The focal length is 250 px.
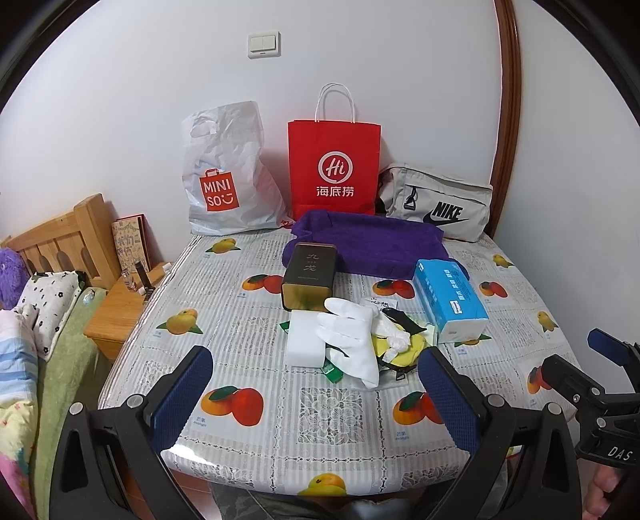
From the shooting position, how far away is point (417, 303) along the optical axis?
424 millimetres

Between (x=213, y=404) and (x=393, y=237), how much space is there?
0.533 meters

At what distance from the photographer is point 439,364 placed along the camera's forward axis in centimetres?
8.8

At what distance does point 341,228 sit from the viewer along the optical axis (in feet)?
2.039

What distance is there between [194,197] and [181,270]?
0.614 ft

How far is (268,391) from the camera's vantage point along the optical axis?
0.289m

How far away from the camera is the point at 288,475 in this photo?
204 millimetres

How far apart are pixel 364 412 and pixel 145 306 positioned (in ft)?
1.394

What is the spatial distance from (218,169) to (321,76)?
0.389 metres

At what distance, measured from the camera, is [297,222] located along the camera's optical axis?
0.582 m

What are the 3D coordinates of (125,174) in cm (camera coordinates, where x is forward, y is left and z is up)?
(60.5, 66.2, 36.1)

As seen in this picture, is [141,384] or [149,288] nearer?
[141,384]

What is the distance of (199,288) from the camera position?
44.2cm

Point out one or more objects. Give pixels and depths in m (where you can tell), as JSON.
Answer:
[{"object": "red bag", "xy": [334, 168], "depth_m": 0.565}, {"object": "white glove", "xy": [352, 340], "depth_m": 0.285}, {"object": "headboard", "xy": [60, 244]}, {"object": "purple towel", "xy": [371, 244], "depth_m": 0.570}, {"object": "tissue pack", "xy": [447, 296], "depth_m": 0.350}, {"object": "table", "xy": [256, 320], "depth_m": 0.387}]

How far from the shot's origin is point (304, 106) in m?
0.558

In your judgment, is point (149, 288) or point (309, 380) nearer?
point (309, 380)

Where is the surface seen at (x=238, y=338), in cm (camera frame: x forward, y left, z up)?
(35.4, 11.8, -9.2)

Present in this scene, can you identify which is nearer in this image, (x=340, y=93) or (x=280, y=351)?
(x=280, y=351)
